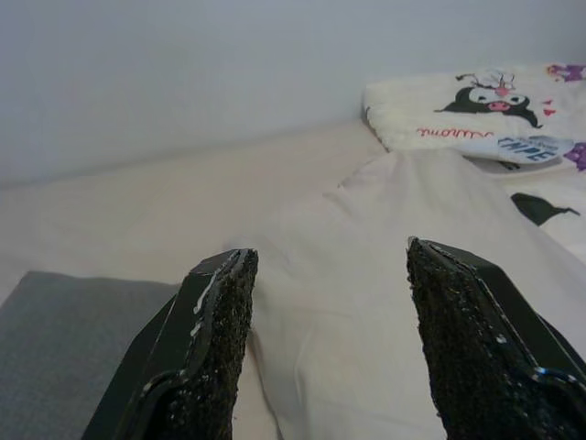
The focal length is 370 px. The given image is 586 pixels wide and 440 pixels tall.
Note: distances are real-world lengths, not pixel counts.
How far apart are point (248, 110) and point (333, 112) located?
217 millimetres

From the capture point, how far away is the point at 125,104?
0.836m

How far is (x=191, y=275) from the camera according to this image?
3.19 inches

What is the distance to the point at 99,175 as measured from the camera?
2.921ft

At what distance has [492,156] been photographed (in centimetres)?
65.4

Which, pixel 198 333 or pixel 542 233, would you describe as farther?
pixel 542 233

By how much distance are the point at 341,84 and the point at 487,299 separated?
916 millimetres

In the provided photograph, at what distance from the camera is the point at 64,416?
12.16 inches

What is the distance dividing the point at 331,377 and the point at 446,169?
1.013 feet

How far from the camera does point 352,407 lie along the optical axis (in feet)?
0.852

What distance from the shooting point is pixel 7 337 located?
1.263 ft

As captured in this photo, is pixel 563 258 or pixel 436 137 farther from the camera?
pixel 436 137

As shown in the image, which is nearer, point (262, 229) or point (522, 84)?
point (262, 229)

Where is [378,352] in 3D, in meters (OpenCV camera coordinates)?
(0.061, 0.099, 0.278)

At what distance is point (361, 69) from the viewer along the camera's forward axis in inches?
35.58

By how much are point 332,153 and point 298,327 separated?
0.572 metres

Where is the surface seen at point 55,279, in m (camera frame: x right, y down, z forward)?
(-0.311, 0.076, 0.478)
